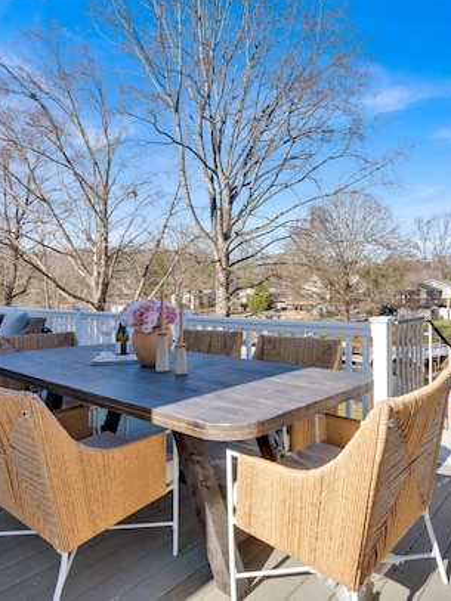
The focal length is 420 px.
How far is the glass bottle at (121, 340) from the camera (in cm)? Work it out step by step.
Edge pixels: (120, 322), (120, 355)
Physical size ~ 22.7 cm
Apparent size = 355 - 322 = 33 px
Depth = focal length * physical size / apparent size = 420 * 22.7 / 33 = 288.9 cm
